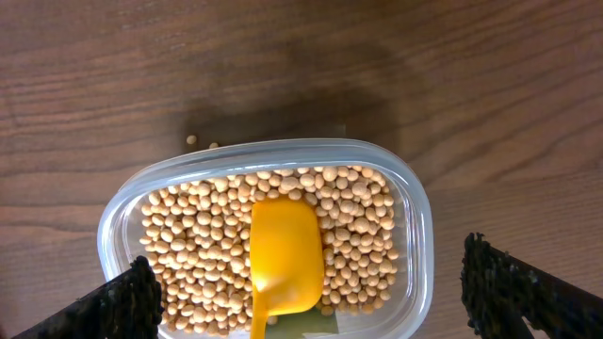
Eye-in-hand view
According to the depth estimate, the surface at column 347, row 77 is 19.9 centimetres from the camera.
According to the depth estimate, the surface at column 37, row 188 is 21.4 centimetres from the camera.
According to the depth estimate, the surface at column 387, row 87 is 20.1 centimetres from the camera.
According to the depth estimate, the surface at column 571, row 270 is 23.9 centimetres from the camera.
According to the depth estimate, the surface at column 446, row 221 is 22.6 centimetres from the camera.
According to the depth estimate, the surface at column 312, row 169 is 15.7 centimetres from the camera.
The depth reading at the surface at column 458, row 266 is 23.6 centimetres.
